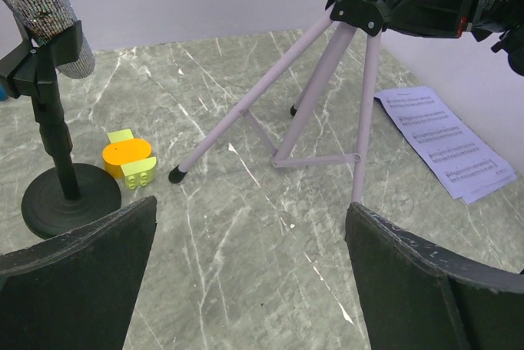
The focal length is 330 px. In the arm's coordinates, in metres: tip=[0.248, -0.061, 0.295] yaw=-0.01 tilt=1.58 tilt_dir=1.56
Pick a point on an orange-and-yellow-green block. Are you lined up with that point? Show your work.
Orange-and-yellow-green block: pixel (129, 161)
Going straight down, the gripper lands at: (189, 343)
Error right in the picture ≈ -0.113 m
Error up in the picture ≈ 0.203 m
Picture right, in the arm's axes = (cos(yaw), sin(yaw)) = (cos(-0.01), sin(-0.01)) = (1.000, -0.010)
Picture up, in the arm's axes = (-sin(yaw), cos(yaw)) = (0.010, 1.000)
Move = error right * picture right + error up * picture up = -0.113 * (1.000, -0.010) + 0.203 * (0.010, 1.000) = (-0.111, 0.204) m
New position = tip + move = (0.248, -0.061) + (-0.111, 0.204) = (0.137, 0.143) m
Distance to move = sqrt((-0.111)^2 + 0.204^2) = 0.232 m
Lined up (within 0.02 m)? 0.232 >= 0.02, so no
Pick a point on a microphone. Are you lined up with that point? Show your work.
Microphone: pixel (37, 0)
Going straight down, the gripper lands at: (189, 343)
Error right in the picture ≈ -0.149 m
Error up in the picture ≈ 0.144 m
Picture right, in the arm's axes = (cos(yaw), sin(yaw)) = (cos(-0.01), sin(-0.01)) = (1.000, -0.010)
Picture up, in the arm's axes = (-sin(yaw), cos(yaw)) = (0.010, 1.000)
Move = error right * picture right + error up * picture up = -0.149 * (1.000, -0.010) + 0.144 * (0.010, 1.000) = (-0.148, 0.145) m
New position = tip + move = (0.248, -0.061) + (-0.148, 0.145) = (0.100, 0.084) m
Distance to move = sqrt((-0.148)^2 + 0.145^2) = 0.207 m
Lined up (within 0.02 m)? 0.207 >= 0.02, so no
